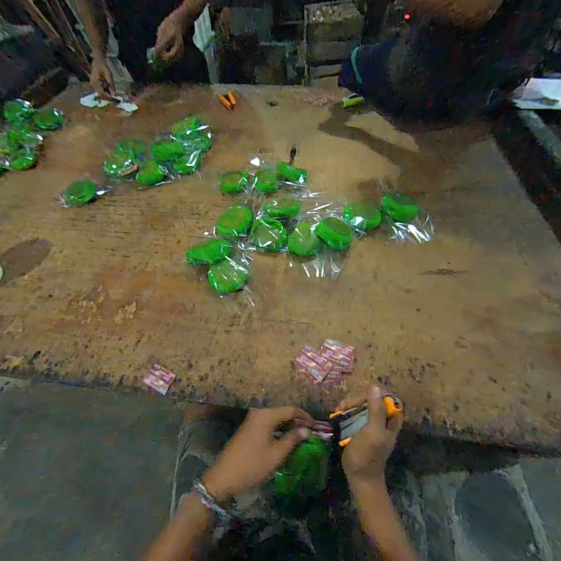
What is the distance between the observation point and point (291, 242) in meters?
0.56

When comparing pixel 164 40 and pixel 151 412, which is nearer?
pixel 151 412

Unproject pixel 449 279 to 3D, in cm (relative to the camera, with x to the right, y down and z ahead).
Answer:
(33.9, -0.2, 50.7)

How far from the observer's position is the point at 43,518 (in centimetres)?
29.5

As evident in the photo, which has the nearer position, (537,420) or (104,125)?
(537,420)

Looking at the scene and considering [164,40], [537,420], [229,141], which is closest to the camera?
[537,420]

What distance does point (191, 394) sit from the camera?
16.56 inches

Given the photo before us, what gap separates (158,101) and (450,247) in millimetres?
1164

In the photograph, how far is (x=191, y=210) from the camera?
2.160 ft

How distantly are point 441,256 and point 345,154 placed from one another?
1.350 feet

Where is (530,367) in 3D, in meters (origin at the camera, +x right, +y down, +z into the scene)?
(0.401, 0.140, 0.406)

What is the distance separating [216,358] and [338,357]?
214mm

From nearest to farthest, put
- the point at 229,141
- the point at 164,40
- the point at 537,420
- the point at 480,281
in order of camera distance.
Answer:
the point at 537,420, the point at 480,281, the point at 229,141, the point at 164,40

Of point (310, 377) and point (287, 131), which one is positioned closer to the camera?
point (310, 377)

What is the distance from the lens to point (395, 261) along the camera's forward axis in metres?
0.54

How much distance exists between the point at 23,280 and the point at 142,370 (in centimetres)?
37.6

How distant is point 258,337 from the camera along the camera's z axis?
1.530 ft

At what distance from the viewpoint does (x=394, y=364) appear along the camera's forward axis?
1.407 feet

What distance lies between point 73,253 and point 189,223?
0.27 metres

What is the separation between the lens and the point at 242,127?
2.829ft

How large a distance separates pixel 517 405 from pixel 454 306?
17.0cm

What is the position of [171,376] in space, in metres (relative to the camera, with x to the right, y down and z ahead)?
(-0.189, 0.165, 0.437)

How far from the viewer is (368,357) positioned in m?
0.44
